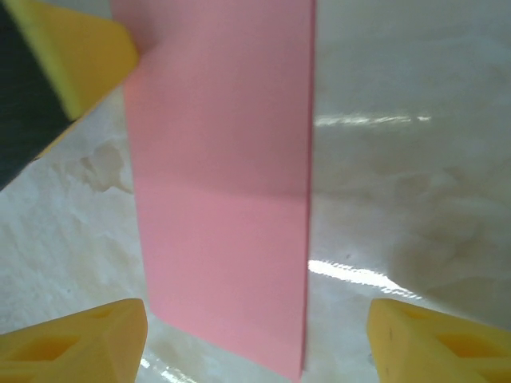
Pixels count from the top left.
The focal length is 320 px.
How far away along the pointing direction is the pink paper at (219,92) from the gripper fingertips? The forward distance from the fingertips along the tool axis to the pink paper is 55 millimeters.
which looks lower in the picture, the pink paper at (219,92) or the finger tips In the picture, the finger tips appear lower than the pink paper at (219,92).
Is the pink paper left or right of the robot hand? From the hand's current position, the pink paper is to the left.
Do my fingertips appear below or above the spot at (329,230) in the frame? In the frame, the fingertips are below the spot at (329,230).
